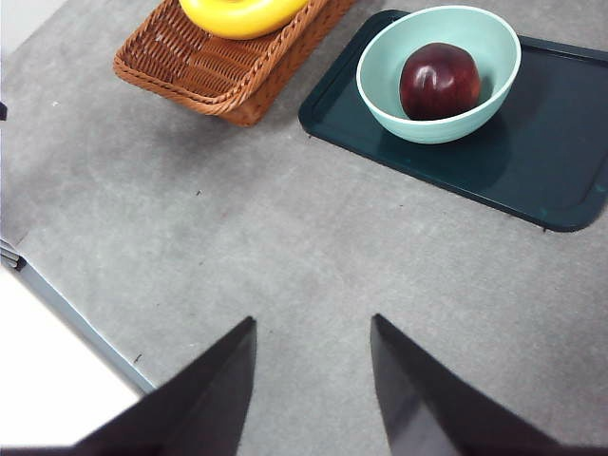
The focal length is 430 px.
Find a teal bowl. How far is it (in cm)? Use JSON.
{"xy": [423, 125], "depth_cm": 30.5}
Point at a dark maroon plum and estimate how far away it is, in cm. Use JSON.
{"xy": [439, 80], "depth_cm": 32.0}
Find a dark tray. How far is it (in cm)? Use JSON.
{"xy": [560, 161], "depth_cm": 32.0}
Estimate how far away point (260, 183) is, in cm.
40.1
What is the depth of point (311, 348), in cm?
31.6
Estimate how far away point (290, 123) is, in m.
0.425
